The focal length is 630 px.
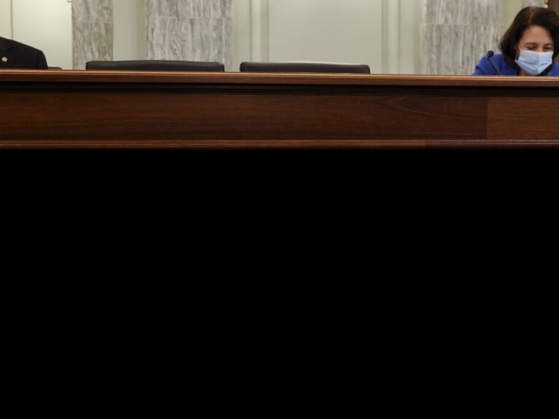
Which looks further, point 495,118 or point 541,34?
point 541,34

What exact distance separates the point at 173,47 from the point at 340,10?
49.7 inches

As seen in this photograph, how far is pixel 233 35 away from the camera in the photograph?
4.39 meters

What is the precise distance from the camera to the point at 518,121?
1202 mm

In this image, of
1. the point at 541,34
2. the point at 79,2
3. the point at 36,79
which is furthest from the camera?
the point at 79,2

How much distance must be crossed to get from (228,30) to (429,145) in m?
3.27

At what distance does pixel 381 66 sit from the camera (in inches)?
182

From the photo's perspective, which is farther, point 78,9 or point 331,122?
point 78,9

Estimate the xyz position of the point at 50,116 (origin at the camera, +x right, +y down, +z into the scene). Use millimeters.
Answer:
(-396, -162, 1068)

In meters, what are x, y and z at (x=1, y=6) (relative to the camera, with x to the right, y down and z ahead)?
(-2.07, -1.51, 4.57)

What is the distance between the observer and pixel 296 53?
4.50m

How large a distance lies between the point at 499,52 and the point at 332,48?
46.2 inches

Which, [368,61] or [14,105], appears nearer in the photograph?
[14,105]

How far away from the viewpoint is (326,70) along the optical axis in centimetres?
230

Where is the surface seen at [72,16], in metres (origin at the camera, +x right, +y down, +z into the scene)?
(-1.38, -1.28, 4.09)

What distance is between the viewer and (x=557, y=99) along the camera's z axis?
47.6 inches

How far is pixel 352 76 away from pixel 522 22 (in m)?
1.86

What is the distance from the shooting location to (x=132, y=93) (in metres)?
1.09

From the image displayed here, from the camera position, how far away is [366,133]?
1.16 m

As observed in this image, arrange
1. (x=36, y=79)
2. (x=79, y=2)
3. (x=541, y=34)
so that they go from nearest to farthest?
(x=36, y=79) < (x=541, y=34) < (x=79, y=2)

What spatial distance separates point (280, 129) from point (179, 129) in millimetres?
182

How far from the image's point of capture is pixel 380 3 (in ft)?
15.0

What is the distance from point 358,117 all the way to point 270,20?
3505mm
